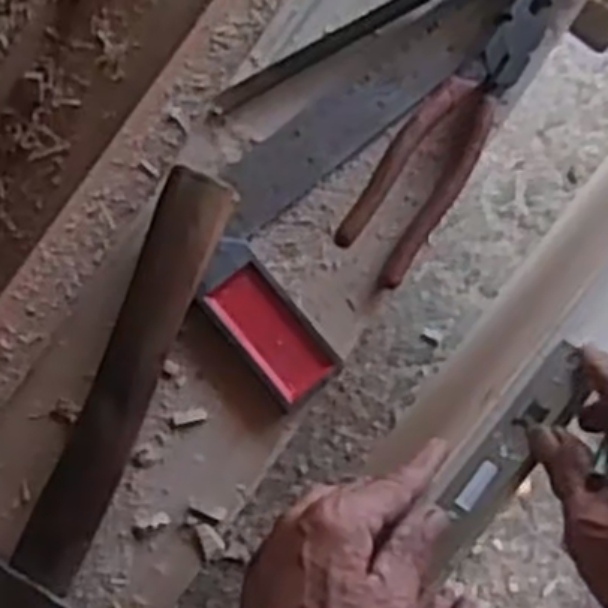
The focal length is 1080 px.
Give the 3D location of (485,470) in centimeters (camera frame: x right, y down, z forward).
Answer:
(8.8, 8.2, 52.9)

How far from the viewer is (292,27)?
23.95 inches

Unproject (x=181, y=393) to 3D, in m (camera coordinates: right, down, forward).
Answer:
(-0.066, 0.048, 0.576)

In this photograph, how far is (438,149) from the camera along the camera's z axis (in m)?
0.604

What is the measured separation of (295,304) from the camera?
23.16 inches

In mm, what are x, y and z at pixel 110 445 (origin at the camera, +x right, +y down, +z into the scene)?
(-98, 72, 537)

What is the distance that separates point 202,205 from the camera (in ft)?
1.778

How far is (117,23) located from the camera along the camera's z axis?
763 millimetres

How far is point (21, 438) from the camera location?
1.854ft

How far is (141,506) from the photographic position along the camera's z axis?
0.566m

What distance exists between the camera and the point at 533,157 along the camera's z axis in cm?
134.2

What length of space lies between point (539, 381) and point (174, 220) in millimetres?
198

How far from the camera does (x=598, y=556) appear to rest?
467 mm

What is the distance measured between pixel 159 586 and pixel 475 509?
0.172 m

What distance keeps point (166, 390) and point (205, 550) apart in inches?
3.46
